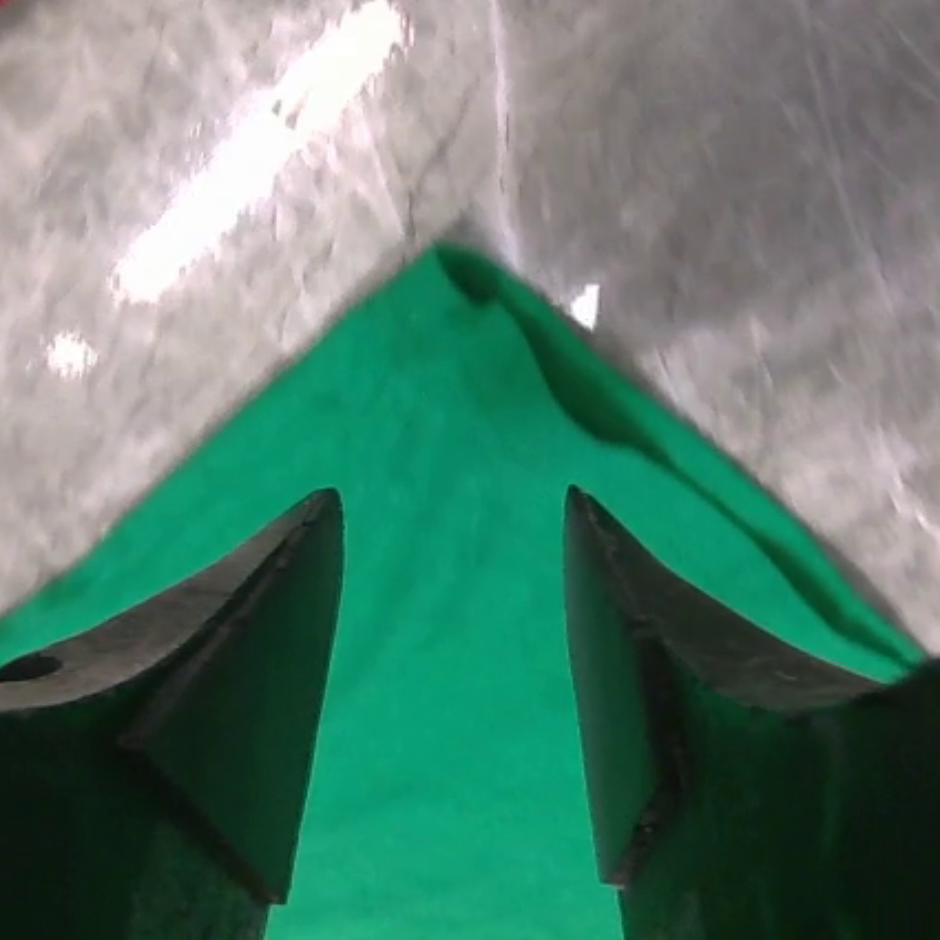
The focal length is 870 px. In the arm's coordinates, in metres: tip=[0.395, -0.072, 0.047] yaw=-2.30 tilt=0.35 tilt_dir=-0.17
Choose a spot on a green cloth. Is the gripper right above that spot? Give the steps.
Green cloth: at (454, 403)
Where the gripper would land: (488, 405)
Gap right in the picture ≈ -0.007 m
Gap up in the picture ≈ -0.001 m
Picture right, in the arm's axes = (cos(yaw), sin(yaw)) = (cos(-2.30), sin(-2.30)) = (-0.666, -0.746)
Picture up, in the arm's axes = (-sin(yaw), cos(yaw)) = (0.746, -0.666)
Move = gap right · picture right + gap up · picture up = -0.007 · (-0.666, -0.746) + (-0.001) · (0.746, -0.666) = (0.004, 0.006) m
Target = tip + move = (0.395, -0.072) + (0.004, 0.006) = (0.399, -0.066) m
Distance to move = √(0.004² + 0.006²) = 0.007 m
Lined up (within 0.02 m)? 0.007 < 0.02, so yes
